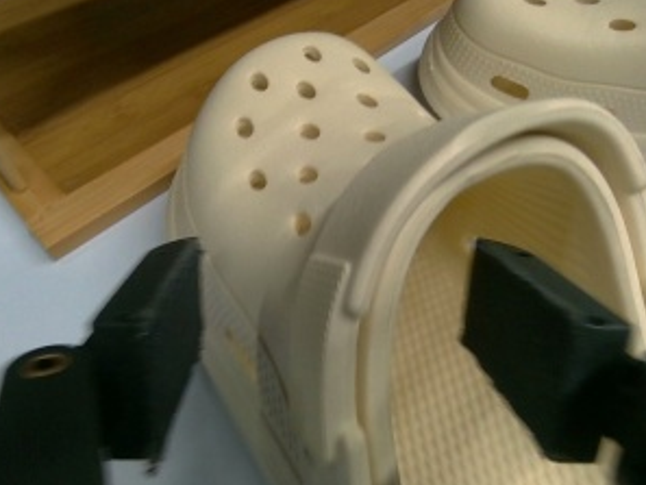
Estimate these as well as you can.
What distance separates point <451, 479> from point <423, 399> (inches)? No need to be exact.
1 inch
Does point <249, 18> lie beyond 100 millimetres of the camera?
yes
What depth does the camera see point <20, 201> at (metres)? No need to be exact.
0.20 metres
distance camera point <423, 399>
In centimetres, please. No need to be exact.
15 centimetres
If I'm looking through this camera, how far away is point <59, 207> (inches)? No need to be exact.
8 inches
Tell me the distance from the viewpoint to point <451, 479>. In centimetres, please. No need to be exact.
14 centimetres
